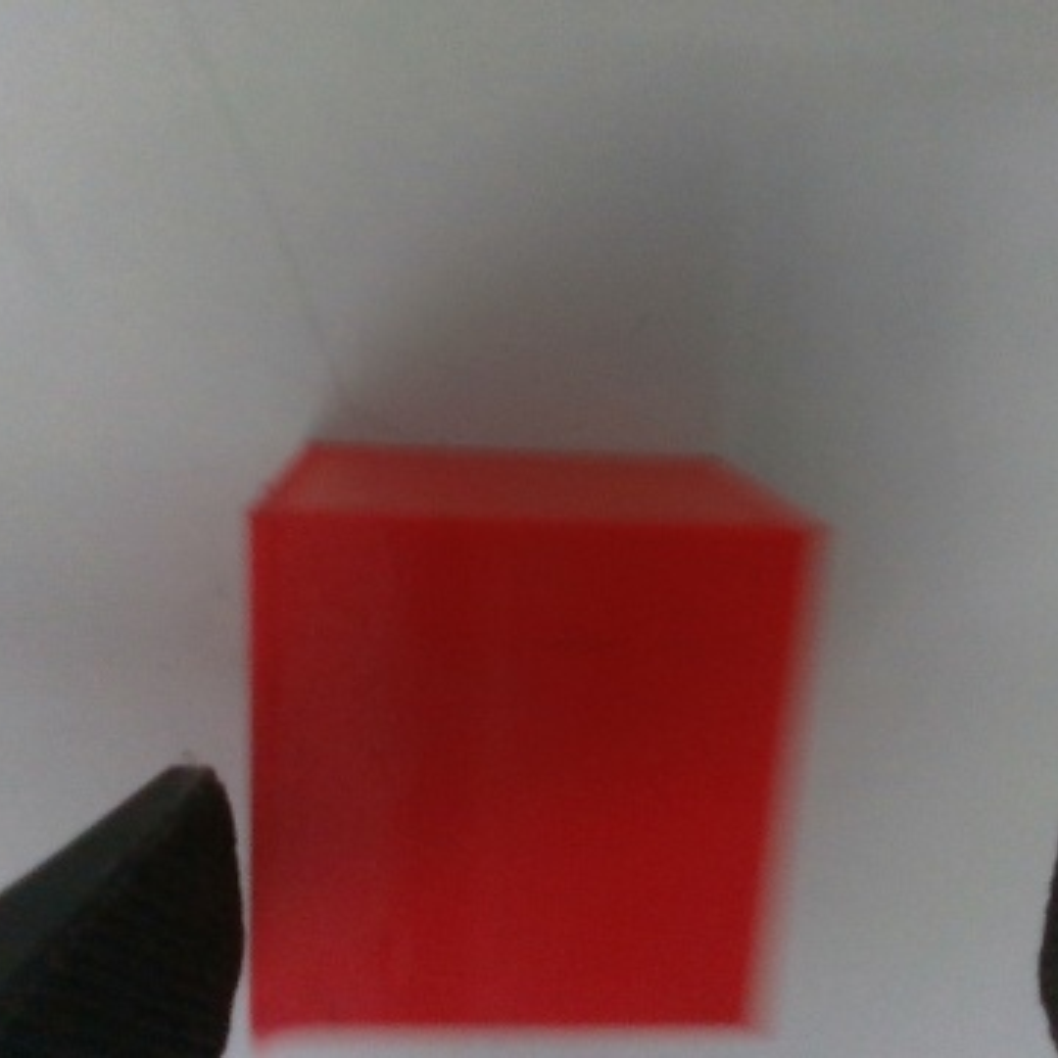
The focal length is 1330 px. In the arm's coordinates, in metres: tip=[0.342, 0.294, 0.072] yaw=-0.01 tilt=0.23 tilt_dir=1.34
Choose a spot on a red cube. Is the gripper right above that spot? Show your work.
Red cube: at (527, 747)
Where the gripper would land: (623, 823)
Offset right in the picture ~ -0.010 m
Offset up in the picture ~ 0.009 m
Picture right, in the arm's axes = (cos(yaw), sin(yaw)) = (cos(-0.01), sin(-0.01)) = (1.000, -0.010)
Picture up, in the arm's axes = (-sin(yaw), cos(yaw)) = (0.010, 1.000)
Move = offset right * picture right + offset up * picture up = -0.010 * (1.000, -0.010) + 0.009 * (0.010, 1.000) = (-0.010, 0.009) m
Target = tip + move = (0.342, 0.294) + (-0.010, 0.009) = (0.332, 0.303) m
Distance to move = sqrt((-0.010)**2 + 0.009**2) = 0.013 m
Lined up (within 0.02 m)? 0.013 < 0.02, so yes
